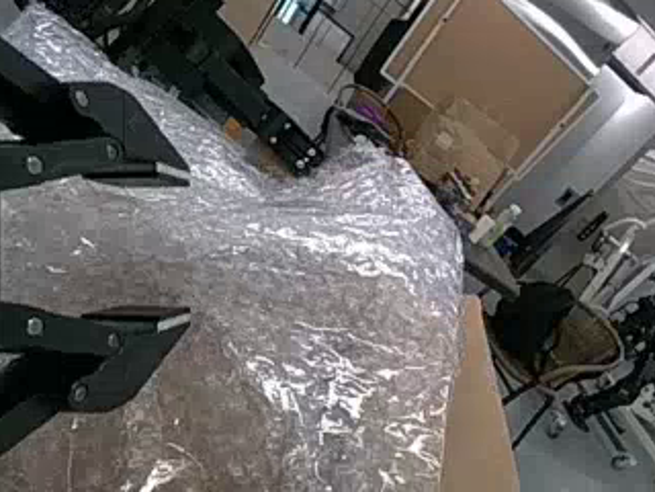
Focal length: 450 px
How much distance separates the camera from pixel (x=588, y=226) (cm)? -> The depth is 422.6cm.
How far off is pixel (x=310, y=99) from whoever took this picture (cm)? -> I'd estimate 308.4cm.
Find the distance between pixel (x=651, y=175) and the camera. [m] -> Depth: 4.067m.
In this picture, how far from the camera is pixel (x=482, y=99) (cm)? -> Its depth is about 329.3cm.
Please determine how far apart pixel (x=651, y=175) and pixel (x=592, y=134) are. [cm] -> It comes to 78.8cm.
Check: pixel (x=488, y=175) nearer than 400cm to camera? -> Yes.
